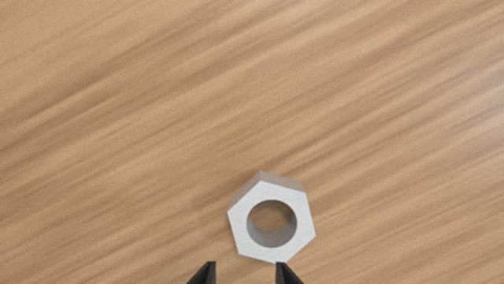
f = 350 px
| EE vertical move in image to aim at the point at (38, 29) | Up. |
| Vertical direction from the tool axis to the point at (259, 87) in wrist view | Up. |
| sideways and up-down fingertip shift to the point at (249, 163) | 0.1 inches right, then 0.9 inches up. |
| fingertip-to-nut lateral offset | 0.6 inches right. |
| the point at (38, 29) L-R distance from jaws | 4.1 inches left. |
